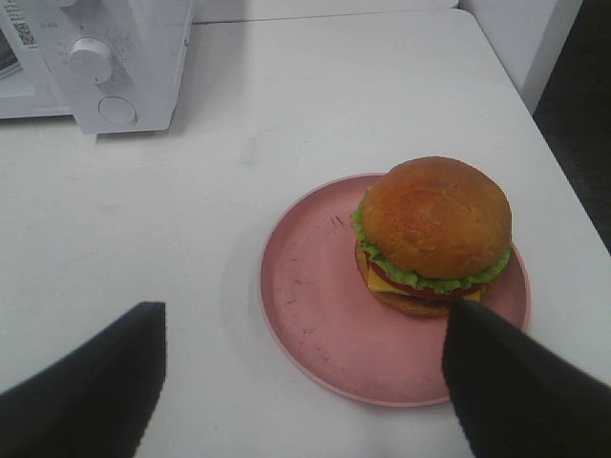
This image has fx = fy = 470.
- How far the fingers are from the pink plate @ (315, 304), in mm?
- about 266mm
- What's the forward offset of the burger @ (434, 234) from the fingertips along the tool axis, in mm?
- about 189mm
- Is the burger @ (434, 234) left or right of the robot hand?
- right
